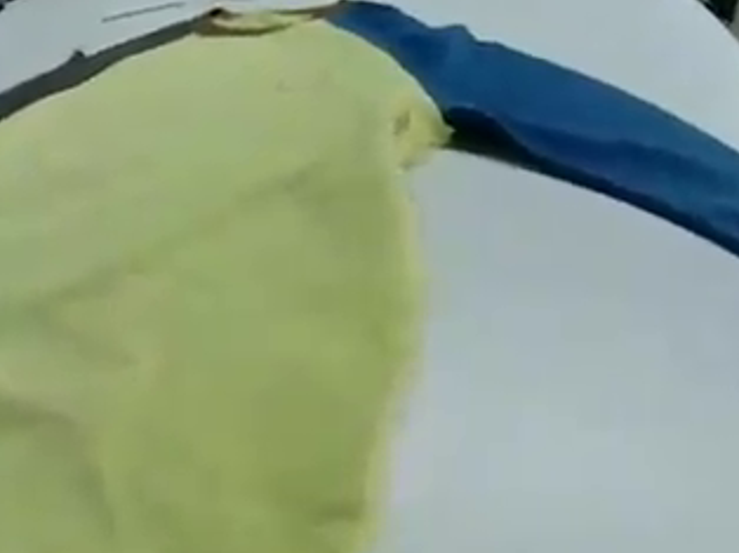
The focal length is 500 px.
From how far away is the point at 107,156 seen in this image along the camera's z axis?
0.843ft

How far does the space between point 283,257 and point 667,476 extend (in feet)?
0.507

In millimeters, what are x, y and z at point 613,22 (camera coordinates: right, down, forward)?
(233, -252, 391)

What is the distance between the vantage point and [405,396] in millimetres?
149

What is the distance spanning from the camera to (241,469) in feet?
0.439

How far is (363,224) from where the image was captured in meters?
0.195

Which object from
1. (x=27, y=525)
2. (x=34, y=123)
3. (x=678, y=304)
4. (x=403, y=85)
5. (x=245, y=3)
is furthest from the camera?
(x=245, y=3)

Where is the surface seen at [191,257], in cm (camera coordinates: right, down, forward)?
(-7.0, -0.9, 19.2)

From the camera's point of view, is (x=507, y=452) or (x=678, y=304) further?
(x=678, y=304)

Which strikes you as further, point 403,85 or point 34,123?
point 34,123

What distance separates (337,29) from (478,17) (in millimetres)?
119

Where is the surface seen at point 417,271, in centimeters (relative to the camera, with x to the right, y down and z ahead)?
(1.7, -0.2, 18.1)

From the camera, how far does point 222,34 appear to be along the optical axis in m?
0.364

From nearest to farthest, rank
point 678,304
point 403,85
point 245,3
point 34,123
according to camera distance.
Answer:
point 678,304
point 403,85
point 34,123
point 245,3

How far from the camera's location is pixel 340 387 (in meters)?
0.151

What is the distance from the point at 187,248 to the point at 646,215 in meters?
0.202

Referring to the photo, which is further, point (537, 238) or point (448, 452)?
point (537, 238)

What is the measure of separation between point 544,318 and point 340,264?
7.6cm

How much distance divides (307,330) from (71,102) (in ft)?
1.008

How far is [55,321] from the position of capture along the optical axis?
0.582 feet

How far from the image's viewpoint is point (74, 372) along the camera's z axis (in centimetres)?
16.0

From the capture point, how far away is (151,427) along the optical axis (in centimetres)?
14.4
